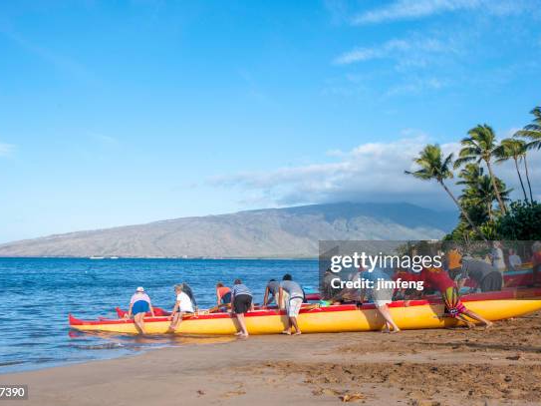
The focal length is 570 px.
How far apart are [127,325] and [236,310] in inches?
132

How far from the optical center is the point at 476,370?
25.4 feet

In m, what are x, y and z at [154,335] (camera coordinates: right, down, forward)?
(-3.03, 3.48, 14.88)

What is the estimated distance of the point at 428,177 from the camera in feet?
151

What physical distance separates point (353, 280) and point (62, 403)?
888cm

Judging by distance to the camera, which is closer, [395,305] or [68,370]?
[68,370]

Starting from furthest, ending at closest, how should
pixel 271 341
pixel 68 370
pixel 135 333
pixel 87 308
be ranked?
pixel 87 308 → pixel 135 333 → pixel 271 341 → pixel 68 370

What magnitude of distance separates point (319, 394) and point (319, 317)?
715 centimetres

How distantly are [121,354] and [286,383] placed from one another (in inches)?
217

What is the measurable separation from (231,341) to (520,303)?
6.80m

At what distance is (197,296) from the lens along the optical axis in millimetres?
32641

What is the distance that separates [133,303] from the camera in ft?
50.3

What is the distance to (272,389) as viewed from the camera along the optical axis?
7.18m

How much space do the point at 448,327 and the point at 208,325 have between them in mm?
5904

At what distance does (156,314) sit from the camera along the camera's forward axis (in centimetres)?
1588

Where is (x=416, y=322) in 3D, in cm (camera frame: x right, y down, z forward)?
(345, 282, 1344)

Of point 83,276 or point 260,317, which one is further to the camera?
point 83,276

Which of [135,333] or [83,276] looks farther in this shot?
[83,276]

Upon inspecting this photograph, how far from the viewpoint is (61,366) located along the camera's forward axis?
1026cm

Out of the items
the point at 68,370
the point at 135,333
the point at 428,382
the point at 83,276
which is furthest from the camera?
the point at 83,276

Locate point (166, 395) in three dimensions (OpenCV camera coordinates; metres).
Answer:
(-1.30, 2.42, 7.13)

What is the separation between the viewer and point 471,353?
9312 mm

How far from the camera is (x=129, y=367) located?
31.7 feet
